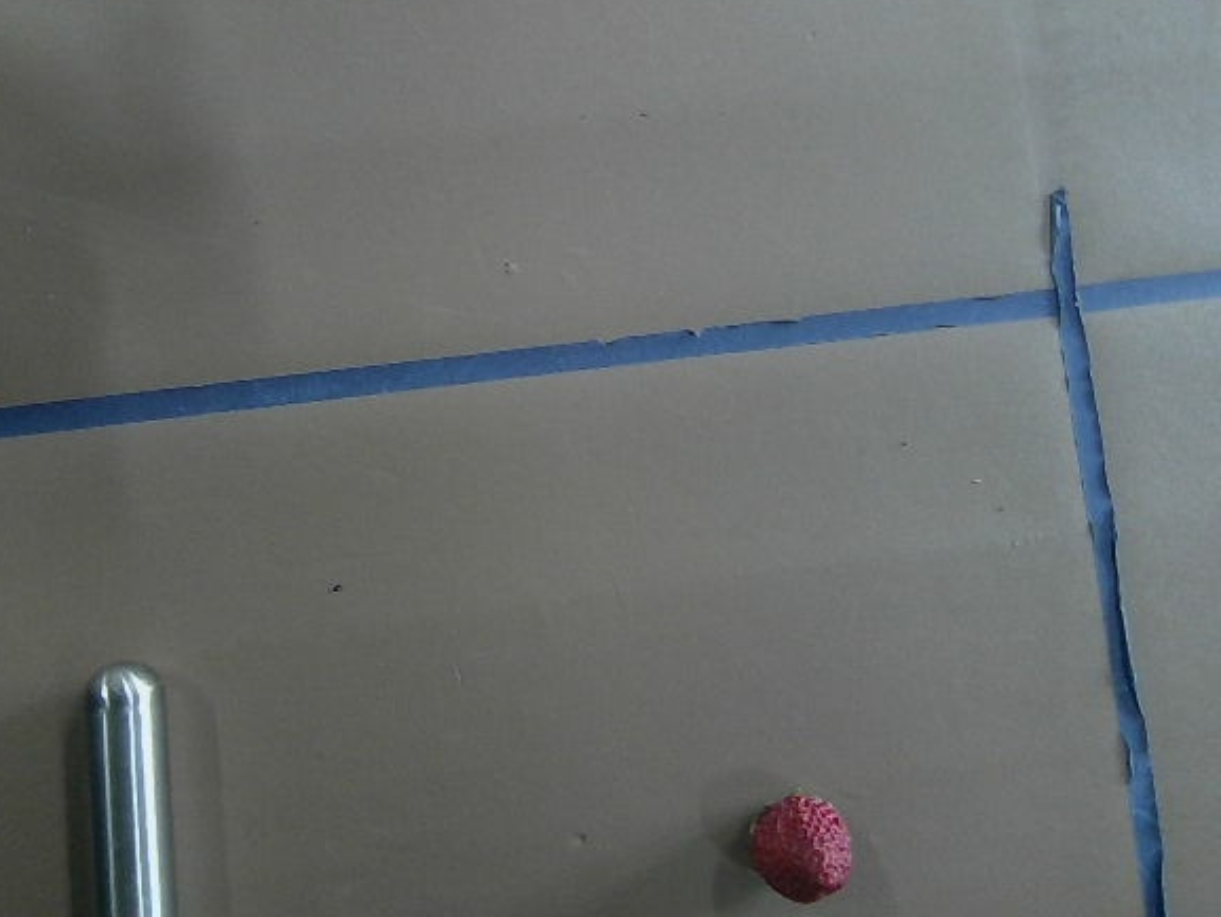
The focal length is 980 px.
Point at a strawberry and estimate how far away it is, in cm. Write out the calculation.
Location: (801, 837)
Edge pixels: (753, 848), (850, 848)
Size in pixels = 850 - 753 = 97 px
True size ≈ 3.0 cm
Depth = focal length * true size / size in pixels = 980 * 3.0 / 97 = 30.3 cm
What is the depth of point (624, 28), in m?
0.341
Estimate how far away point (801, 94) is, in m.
0.344
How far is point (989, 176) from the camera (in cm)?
34.7
